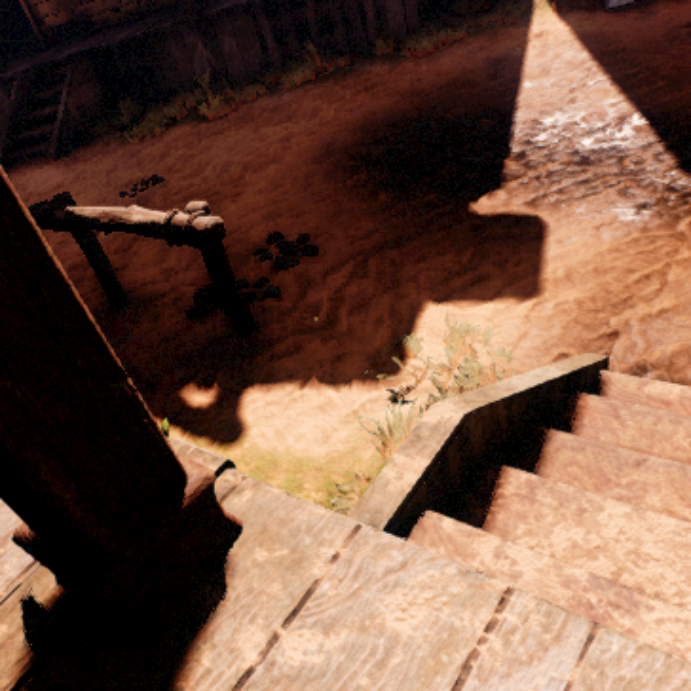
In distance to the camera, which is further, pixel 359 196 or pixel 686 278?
pixel 359 196

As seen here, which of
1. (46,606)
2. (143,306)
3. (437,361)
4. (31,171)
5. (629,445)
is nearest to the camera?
(46,606)

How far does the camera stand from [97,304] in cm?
501

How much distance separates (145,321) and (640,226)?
3.39 metres

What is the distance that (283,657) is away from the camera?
1.15 m

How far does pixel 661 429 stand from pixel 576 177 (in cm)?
286

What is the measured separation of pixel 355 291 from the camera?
4176mm

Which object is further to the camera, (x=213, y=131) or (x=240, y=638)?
(x=213, y=131)

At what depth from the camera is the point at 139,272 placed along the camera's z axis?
17.3 feet

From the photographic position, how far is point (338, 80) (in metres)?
8.46

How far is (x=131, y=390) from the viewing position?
118cm

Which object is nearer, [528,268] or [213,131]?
[528,268]

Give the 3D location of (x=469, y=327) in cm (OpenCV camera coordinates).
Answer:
(69, -8, 356)

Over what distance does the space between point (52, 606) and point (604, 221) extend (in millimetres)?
3831

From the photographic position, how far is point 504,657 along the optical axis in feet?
3.49

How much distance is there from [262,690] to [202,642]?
19cm

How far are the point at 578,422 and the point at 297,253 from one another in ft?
9.66

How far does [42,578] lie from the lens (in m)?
1.46

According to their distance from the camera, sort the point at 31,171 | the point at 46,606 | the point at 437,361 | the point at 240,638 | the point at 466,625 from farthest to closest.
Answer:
the point at 31,171, the point at 437,361, the point at 46,606, the point at 240,638, the point at 466,625

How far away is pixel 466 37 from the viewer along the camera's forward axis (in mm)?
8399

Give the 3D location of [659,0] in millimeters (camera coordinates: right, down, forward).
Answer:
(3316, -3613, 7330)

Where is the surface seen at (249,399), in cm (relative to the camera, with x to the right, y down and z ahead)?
(-57, 33, 348)

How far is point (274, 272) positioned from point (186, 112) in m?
5.67
